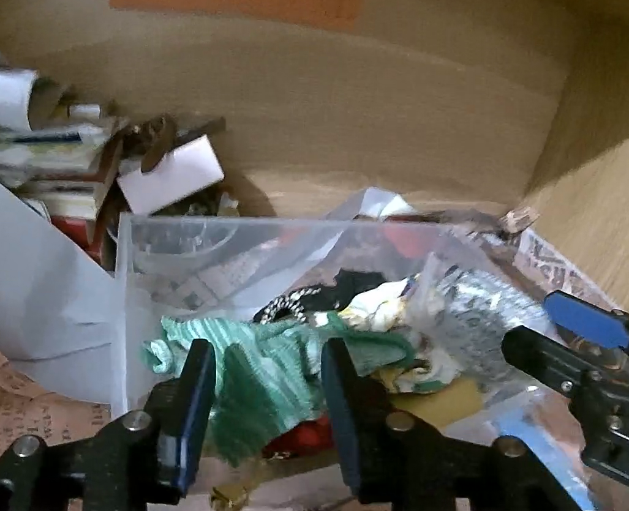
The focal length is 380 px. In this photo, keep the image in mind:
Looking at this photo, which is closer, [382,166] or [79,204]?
[79,204]

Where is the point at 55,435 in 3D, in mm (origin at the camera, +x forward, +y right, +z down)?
(153, -139, 101)

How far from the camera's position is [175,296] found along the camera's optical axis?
252mm

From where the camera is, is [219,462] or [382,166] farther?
[382,166]

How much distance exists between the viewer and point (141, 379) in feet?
0.420

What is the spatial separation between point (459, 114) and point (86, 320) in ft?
1.331

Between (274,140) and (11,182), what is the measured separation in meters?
0.231

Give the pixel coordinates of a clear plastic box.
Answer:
(209, 229)

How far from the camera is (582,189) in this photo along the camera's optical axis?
38.7cm

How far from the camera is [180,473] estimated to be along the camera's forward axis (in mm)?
67

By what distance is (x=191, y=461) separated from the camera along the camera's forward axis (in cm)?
7.2

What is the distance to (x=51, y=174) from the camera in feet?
0.560

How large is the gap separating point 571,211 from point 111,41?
1.767ft

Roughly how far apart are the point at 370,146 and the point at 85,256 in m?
0.284

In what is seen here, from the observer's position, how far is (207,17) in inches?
9.72

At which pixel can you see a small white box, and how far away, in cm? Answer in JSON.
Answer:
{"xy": [172, 171], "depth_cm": 24.6}

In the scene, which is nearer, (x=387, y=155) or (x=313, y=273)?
(x=313, y=273)

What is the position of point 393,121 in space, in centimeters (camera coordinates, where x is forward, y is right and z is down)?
(35.9, 8.3, -13.5)

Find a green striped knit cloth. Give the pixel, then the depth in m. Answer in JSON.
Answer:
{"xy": [264, 368], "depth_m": 0.134}

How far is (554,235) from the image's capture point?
0.438 metres
